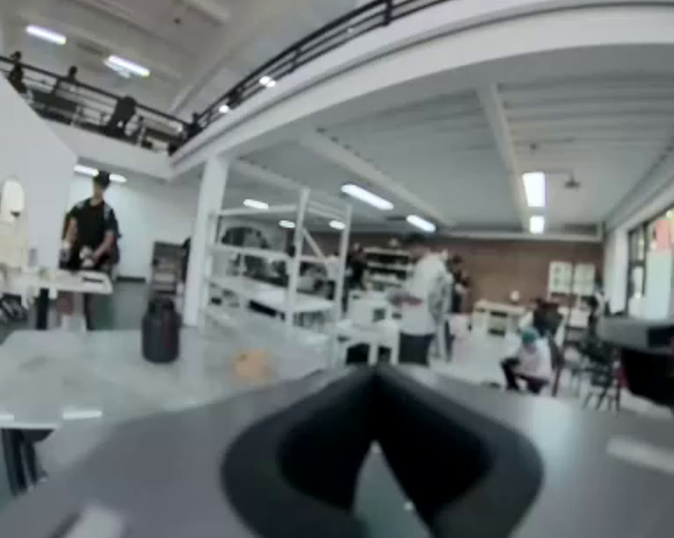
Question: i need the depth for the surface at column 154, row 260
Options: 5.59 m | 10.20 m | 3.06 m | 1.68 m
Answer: 5.59 m

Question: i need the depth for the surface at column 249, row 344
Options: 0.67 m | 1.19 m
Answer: 1.19 m

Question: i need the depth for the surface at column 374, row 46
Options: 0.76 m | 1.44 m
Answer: 1.44 m

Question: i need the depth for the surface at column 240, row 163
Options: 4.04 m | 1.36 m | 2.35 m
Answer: 4.04 m

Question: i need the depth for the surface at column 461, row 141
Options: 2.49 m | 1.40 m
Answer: 2.49 m

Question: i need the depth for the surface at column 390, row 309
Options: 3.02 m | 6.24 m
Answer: 3.02 m

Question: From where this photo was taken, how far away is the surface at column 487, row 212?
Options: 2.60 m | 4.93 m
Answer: 4.93 m

